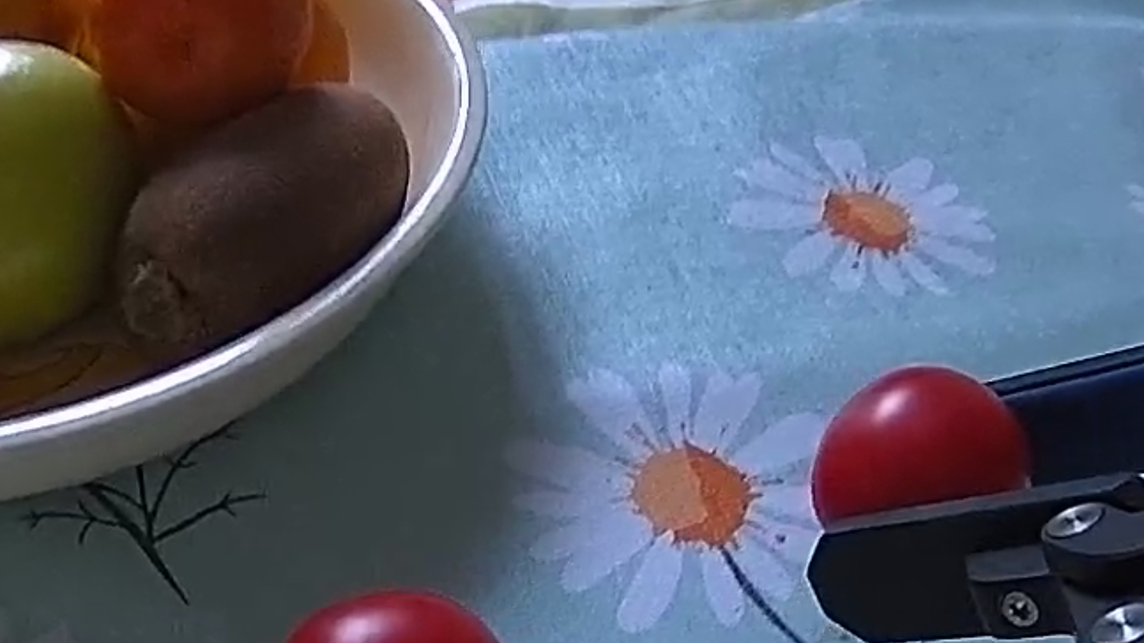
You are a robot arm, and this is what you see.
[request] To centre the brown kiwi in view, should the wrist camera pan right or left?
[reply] left
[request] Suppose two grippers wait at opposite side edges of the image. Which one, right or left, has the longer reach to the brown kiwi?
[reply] right
